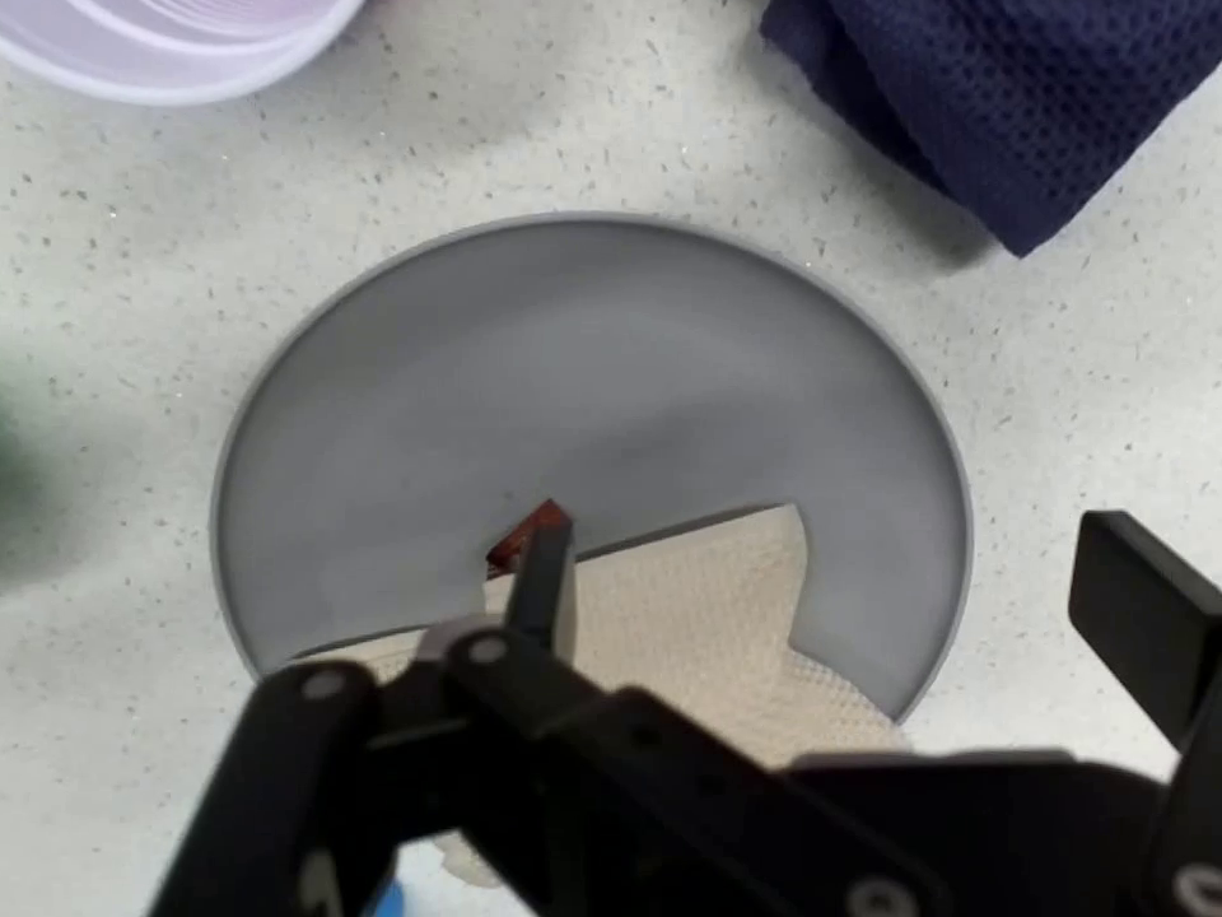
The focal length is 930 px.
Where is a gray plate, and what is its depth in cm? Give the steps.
Location: (592, 355)
Edges: (229, 431), (962, 481)
Span in pixels = √((962 - 229)² + (481 - 431)²) = 735 px
Real span ≈ 24.2 cm
Depth = focal length · real span / span in pixels = 930 · 24.2 / 735 = 30.6 cm
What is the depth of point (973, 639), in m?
0.365
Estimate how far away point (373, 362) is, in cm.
29.9
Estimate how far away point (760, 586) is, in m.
0.311
